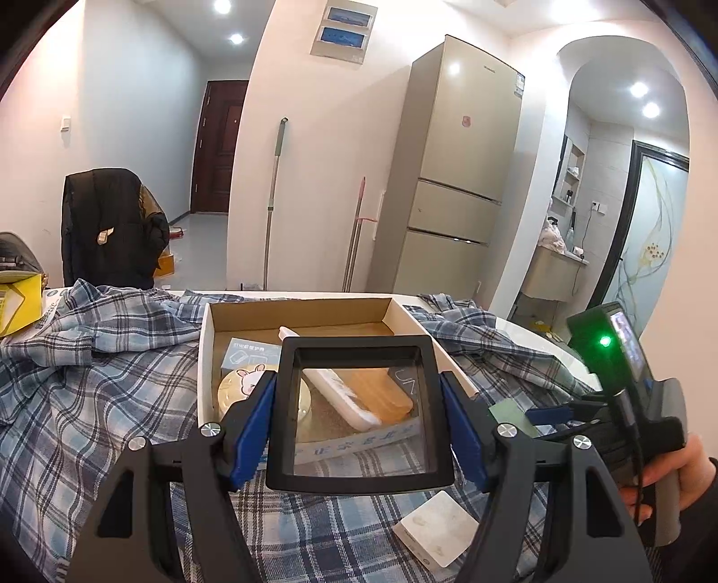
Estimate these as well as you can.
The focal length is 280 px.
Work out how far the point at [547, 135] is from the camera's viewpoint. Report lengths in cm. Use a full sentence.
The z-distance from the camera to the point at [547, 135] is 117.2 cm.
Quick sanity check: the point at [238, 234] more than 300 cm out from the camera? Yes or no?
no
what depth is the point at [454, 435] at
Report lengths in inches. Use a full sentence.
The distance from the camera to the point at [454, 435] is 3.3 in.
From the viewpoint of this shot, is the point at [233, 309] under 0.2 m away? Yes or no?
no
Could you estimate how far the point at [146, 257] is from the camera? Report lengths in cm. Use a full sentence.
Relative to the camera, the point at [146, 257] sits at a depth of 106.8 cm.
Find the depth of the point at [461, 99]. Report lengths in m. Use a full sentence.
The estimated depth of the point at [461, 99] from the camera is 0.973 m.
